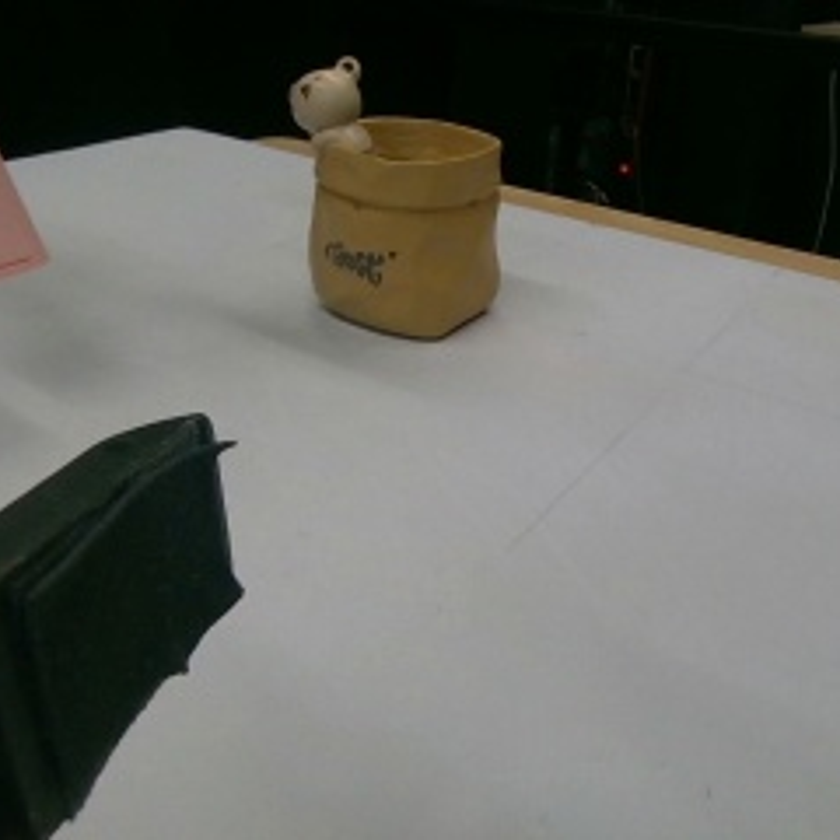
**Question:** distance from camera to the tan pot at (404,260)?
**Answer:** 30.7 cm, roughly.

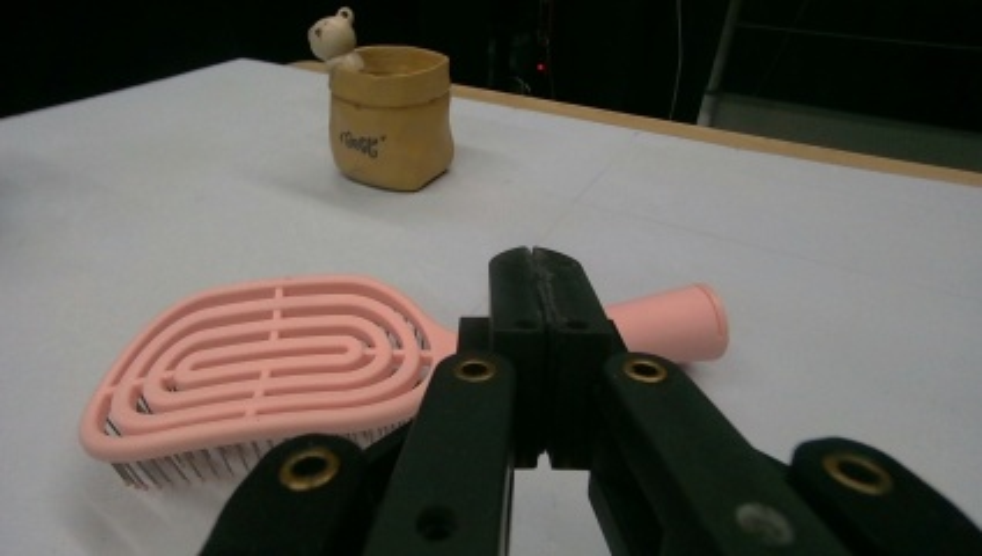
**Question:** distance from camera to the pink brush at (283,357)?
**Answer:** 17.0 cm, roughly.

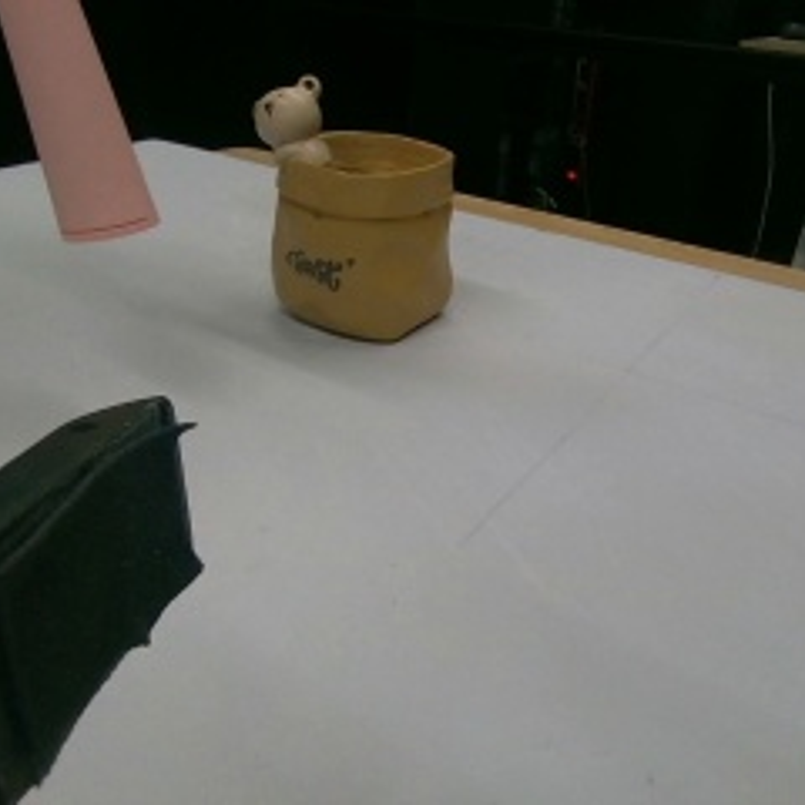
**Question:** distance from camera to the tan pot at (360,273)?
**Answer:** 31.1 cm, roughly.

